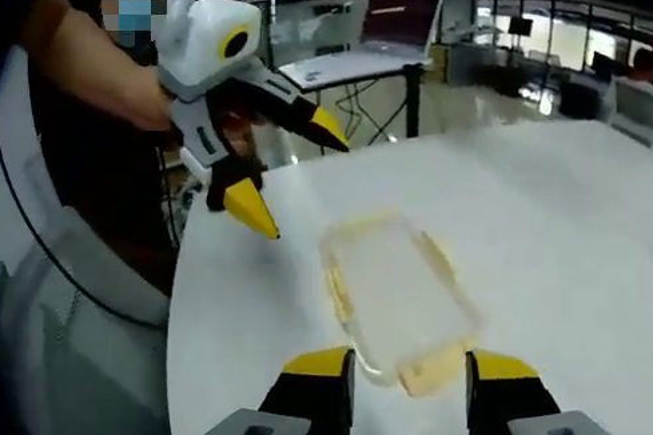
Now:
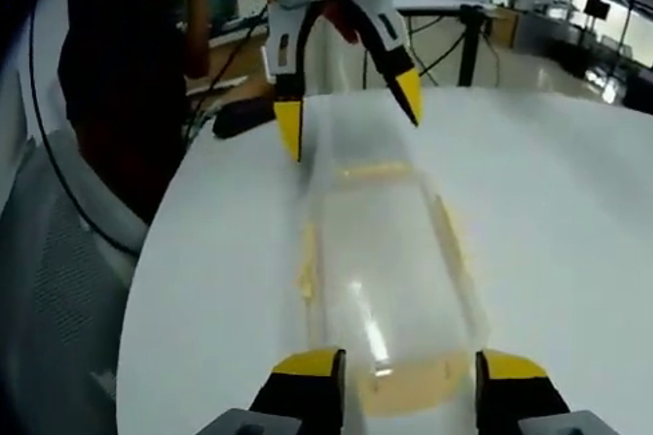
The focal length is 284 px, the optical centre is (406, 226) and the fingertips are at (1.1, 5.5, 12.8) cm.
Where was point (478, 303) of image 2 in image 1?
[472, 303]
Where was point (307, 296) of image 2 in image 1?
[345, 322]
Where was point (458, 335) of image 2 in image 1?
[463, 328]
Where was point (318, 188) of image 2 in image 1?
[321, 241]
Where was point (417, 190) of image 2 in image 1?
[401, 229]
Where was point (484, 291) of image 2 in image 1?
[475, 293]
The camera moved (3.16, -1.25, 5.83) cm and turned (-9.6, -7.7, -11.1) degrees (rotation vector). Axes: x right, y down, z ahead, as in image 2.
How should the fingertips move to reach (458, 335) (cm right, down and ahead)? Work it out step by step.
Match in image 1: (463, 328)
Lens distortion: small
Without the rotation = (463, 328) rotated by (9.6, 7.7, 11.1) degrees = (484, 292)
Shift in y = 292 - 335 = -43 px
Pixels from centre = 292 - 226 = 66 px
Depth = (focal length * move down - pixels from centre * move ahead) / shift = (284 * (-1.25) - 66 * 5.83) / (-43) = (-355 - 384.78) / (-43) = -739.78 / (-43) = 17.2 cm
Right of the camera: about 3.4 cm
Down from the camera: about 7.1 cm
Offset = (right, down, depth) - fingertips = (3.4, 7.1, 17.2) - (1.1, 5.5, 12.8) = (2.3, 1.6, 4.4) cm
Is that point where the fingertips would close? no
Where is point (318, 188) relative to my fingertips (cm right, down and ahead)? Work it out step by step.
Match in image 1: (321, 241)
Lens distortion: small
Without the rotation = (321, 241) rotated by (9.6, 7.7, 11.1) degrees = (364, 181)
Shift in x = 364 - 318 = 46 px
Pixels from centre = 364 - 406 = -42 px
Depth = (focal length * move right - pixels from centre * move ahead) / shift = (284 * 3.16 - (-42) * 5.83) / 46 = (897.44 - (-244.86)) / 46 = 1142.3 / 46 = 24.8 cm
Right of the camera: about -8.0 cm
Down from the camera: about -3.4 cm
Offset = (right, down, depth) - fingertips = (-8.0, -3.4, 24.8) - (1.1, 5.5, 12.8) = (-9.1, -8.9, 12.0) cm
Is that point where the fingertips would close? no
